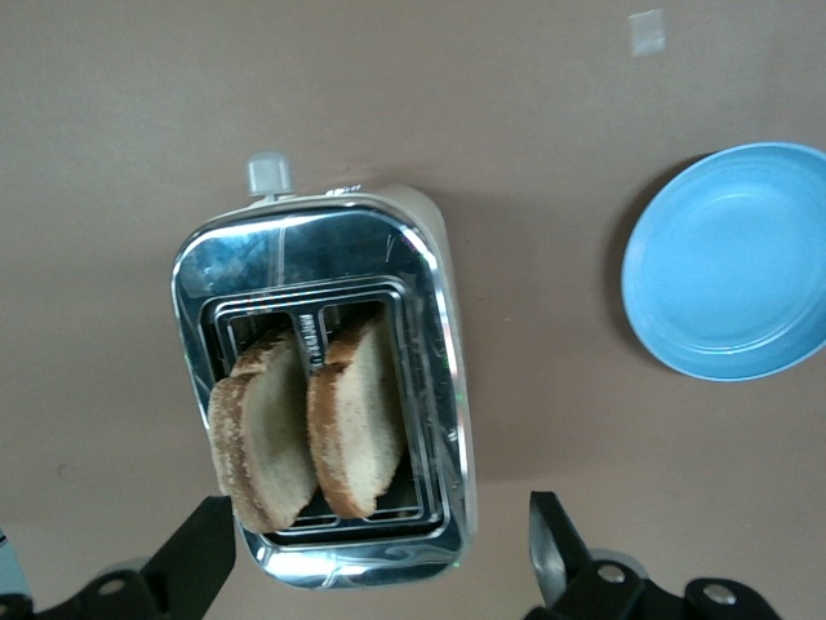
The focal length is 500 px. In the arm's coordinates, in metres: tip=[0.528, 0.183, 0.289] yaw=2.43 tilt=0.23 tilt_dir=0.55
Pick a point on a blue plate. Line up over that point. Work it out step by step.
Blue plate: pixel (724, 268)
Going straight down, the gripper lands at: (413, 362)
Gap right in the image ~ 0.253 m
Gap up in the image ~ 0.015 m
Image right, in the arm's axes = (cos(yaw), sin(yaw)) = (cos(2.43), sin(2.43)) = (-0.757, 0.653)
Image up, in the arm's axes = (-sin(yaw), cos(yaw)) = (-0.653, -0.757)
Move = gap right * image right + gap up * image up = 0.253 * (-0.757, 0.653) + 0.015 * (-0.653, -0.757) = (-0.201, 0.154) m
Goal = tip + move = (0.528, 0.183) + (-0.201, 0.154) = (0.327, 0.337) m
Length of the move = sqrt((-0.201)**2 + 0.154**2) = 0.253 m
Lined up to begin with (within 0.02 m)? 0.253 >= 0.02, so no
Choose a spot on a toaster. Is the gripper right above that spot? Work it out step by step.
Toaster: pixel (291, 261)
Going straight down, the gripper lands at: (413, 362)
Gap right in the image ~ -0.063 m
Gap up in the image ~ 0.058 m
Image right, in the arm's axes = (cos(yaw), sin(yaw)) = (cos(2.43), sin(2.43)) = (-0.757, 0.653)
Image up, in the arm's axes = (-sin(yaw), cos(yaw)) = (-0.653, -0.757)
Move = gap right * image right + gap up * image up = -0.063 * (-0.757, 0.653) + 0.058 * (-0.653, -0.757) = (0.010, -0.085) m
Goal = tip + move = (0.528, 0.183) + (0.010, -0.085) = (0.538, 0.098) m
Length of the move = sqrt(0.010**2 + (-0.085)**2) = 0.086 m
Lined up (within 0.02 m)? 0.086 >= 0.02, so no
